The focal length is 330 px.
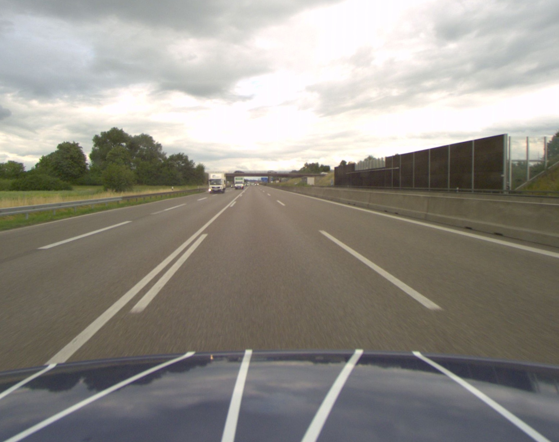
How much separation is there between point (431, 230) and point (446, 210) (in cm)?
114

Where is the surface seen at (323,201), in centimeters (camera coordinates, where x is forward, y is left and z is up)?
(2634, -329, 164)

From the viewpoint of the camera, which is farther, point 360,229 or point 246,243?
point 360,229

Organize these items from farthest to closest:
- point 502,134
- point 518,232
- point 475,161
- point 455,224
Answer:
point 475,161 → point 502,134 → point 455,224 → point 518,232

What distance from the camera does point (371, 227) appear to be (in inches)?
458

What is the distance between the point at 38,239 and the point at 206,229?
214 inches

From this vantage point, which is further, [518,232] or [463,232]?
[463,232]

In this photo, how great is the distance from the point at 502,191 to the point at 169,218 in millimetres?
35942

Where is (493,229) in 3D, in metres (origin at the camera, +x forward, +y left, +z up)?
(9.29, -5.59, -0.16)

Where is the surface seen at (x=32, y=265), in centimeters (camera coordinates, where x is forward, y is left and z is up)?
(679, 541, -97)

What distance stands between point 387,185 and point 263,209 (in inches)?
2120

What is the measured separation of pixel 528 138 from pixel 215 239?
43.4 meters

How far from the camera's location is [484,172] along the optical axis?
133ft

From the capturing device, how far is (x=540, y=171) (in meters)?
40.4

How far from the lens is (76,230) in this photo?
11.8 metres

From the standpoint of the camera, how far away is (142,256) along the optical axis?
7545 mm

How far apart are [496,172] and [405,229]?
34.7 meters

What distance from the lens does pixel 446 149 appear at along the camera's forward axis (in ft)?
157

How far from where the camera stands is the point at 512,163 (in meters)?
39.5

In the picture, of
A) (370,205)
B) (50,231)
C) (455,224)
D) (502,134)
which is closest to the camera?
(455,224)

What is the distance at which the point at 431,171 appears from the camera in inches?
2051

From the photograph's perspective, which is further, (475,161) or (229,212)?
(475,161)

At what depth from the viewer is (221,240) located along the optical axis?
9.66 meters
